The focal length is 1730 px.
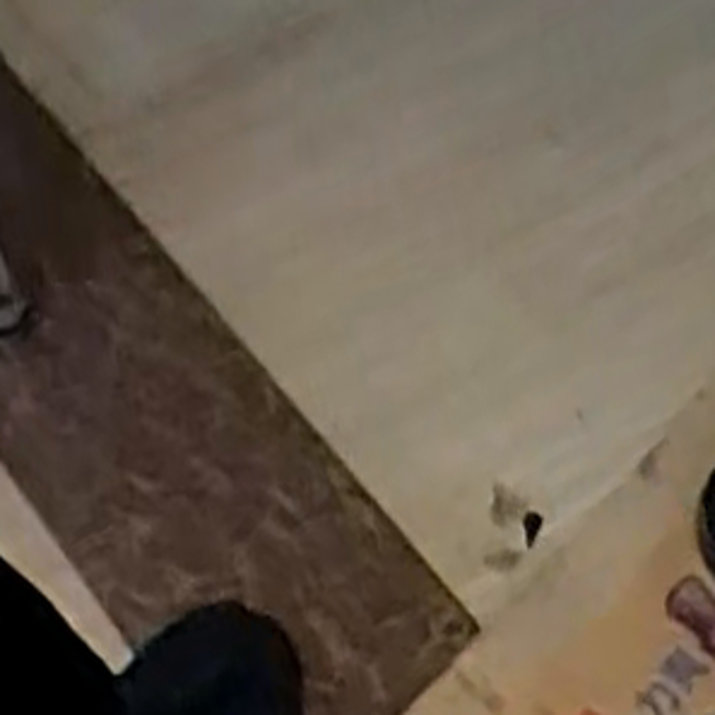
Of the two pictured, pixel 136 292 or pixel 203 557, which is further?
pixel 136 292

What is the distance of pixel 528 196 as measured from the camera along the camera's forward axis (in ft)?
3.46

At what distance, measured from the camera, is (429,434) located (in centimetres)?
102.2

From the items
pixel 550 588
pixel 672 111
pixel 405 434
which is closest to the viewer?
pixel 550 588

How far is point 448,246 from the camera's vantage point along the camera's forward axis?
1.05m

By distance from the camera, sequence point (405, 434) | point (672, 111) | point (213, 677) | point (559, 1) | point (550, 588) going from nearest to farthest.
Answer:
point (213, 677)
point (550, 588)
point (405, 434)
point (672, 111)
point (559, 1)

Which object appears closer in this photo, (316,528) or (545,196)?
(316,528)

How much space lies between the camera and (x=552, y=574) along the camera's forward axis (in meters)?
0.93

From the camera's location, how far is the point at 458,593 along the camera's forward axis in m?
0.93

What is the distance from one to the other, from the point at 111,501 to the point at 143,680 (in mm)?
163

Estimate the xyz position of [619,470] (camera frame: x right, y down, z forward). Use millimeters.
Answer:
(146, 63, 954)

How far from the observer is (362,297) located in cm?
108.0

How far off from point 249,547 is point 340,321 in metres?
0.19

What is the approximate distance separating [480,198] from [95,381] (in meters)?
0.26

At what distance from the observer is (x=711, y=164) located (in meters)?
1.09

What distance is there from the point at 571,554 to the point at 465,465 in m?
0.10

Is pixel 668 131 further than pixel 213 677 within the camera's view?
Yes

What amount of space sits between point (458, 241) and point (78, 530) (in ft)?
0.93

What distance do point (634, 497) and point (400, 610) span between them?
0.14 metres

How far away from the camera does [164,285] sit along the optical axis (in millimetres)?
1058

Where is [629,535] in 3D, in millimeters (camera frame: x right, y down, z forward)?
(147, 96, 924)

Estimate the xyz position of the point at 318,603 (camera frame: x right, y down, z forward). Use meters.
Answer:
(-0.020, 0.131, 0.929)

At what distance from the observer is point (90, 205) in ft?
3.56
